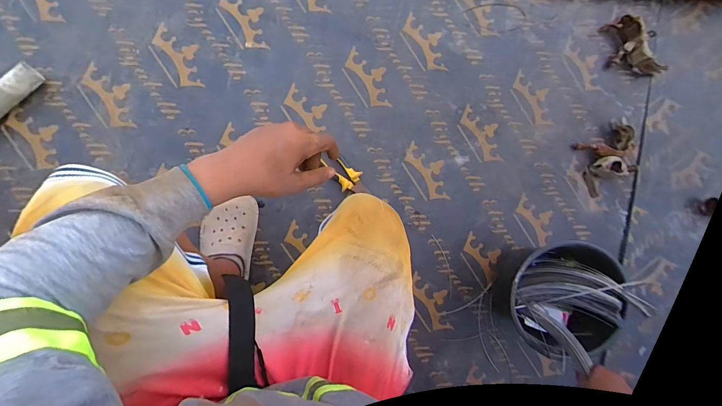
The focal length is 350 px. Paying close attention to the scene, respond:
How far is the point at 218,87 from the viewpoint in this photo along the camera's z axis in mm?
823

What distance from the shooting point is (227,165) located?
0.350 meters

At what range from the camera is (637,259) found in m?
0.992

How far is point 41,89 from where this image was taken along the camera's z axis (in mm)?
771

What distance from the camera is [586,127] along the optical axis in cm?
97.7

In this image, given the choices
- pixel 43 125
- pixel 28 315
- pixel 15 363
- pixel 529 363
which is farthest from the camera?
pixel 529 363

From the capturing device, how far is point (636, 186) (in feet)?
3.400

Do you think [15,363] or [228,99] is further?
[228,99]

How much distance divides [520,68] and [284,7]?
2.019 ft

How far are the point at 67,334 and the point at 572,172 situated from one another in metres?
1.109

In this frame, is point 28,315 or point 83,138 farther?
point 83,138

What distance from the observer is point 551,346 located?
2.541 feet

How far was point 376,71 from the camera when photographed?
0.873 m

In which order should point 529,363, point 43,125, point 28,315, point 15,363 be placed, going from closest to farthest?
point 15,363
point 28,315
point 43,125
point 529,363

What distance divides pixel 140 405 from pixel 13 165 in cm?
69.8

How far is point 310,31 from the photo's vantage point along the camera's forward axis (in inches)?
33.69

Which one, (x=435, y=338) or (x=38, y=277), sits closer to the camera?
(x=38, y=277)

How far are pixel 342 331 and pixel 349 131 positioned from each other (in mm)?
509

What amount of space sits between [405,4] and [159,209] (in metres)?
0.810

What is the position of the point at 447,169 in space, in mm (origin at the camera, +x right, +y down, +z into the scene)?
(222, -86, 899)

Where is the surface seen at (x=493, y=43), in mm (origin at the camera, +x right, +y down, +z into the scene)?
(343, -412, 906)

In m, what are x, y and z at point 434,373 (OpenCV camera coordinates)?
(0.183, 0.424, 0.876)

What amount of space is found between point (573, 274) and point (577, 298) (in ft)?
0.190
